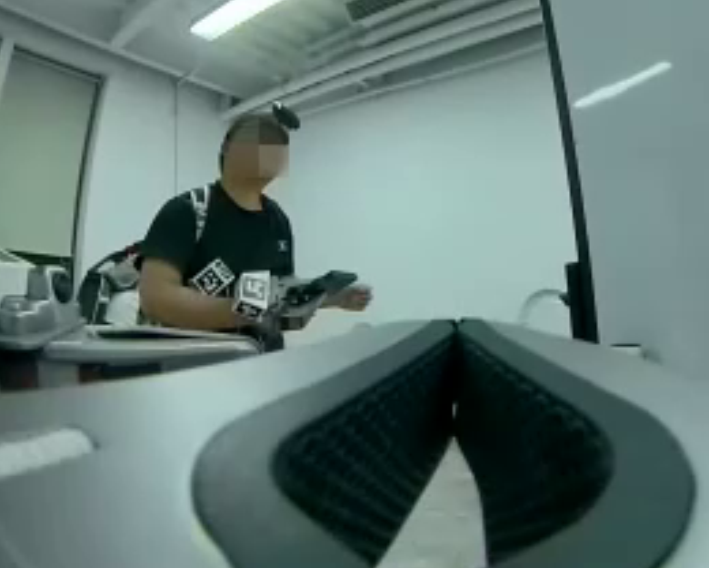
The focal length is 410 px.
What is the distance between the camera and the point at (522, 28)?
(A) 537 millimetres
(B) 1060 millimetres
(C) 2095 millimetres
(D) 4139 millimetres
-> C
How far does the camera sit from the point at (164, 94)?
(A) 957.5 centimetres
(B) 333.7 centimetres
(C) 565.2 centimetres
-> B
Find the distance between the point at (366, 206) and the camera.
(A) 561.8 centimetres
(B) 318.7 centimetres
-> B
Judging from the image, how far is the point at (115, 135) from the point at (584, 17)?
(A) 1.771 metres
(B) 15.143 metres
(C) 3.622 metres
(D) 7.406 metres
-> C
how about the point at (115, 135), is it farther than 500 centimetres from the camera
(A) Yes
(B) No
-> B
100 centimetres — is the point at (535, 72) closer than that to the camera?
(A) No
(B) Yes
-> A
